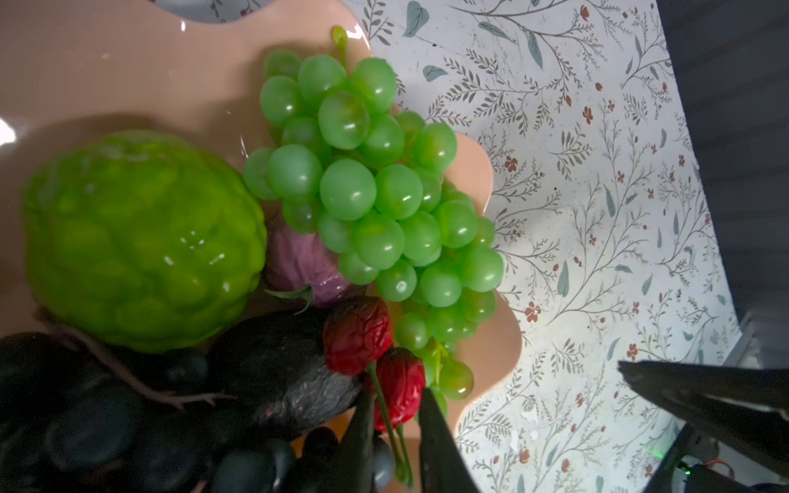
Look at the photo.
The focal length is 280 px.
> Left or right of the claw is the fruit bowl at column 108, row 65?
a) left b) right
a
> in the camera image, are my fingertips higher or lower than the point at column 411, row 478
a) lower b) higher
b
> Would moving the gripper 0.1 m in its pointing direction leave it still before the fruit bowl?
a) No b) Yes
a
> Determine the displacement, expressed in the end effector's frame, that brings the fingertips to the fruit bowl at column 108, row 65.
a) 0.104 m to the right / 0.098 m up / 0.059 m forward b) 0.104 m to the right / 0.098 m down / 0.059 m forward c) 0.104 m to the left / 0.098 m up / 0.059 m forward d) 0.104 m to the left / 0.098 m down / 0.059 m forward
c
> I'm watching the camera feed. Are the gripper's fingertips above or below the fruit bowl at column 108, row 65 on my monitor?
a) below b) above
a
